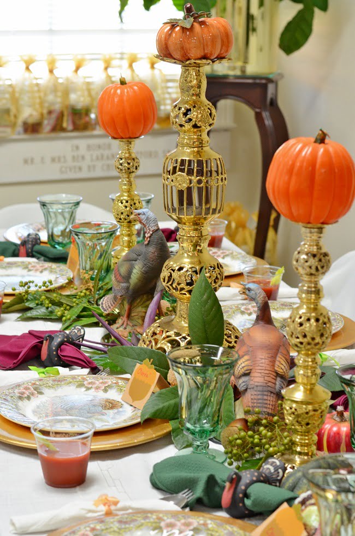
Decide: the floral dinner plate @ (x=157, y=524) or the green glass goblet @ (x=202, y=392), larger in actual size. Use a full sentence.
Going by longest dimension, the larger of the floral dinner plate @ (x=157, y=524) and the green glass goblet @ (x=202, y=392) is the floral dinner plate.
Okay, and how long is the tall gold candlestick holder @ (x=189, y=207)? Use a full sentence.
A ruler laid along the tall gold candlestick holder @ (x=189, y=207) would read about 1.7 feet.
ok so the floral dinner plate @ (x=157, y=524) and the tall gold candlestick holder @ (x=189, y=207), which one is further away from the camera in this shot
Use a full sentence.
Of the floral dinner plate @ (x=157, y=524) and the tall gold candlestick holder @ (x=189, y=207), the more remote from the camera is the tall gold candlestick holder.
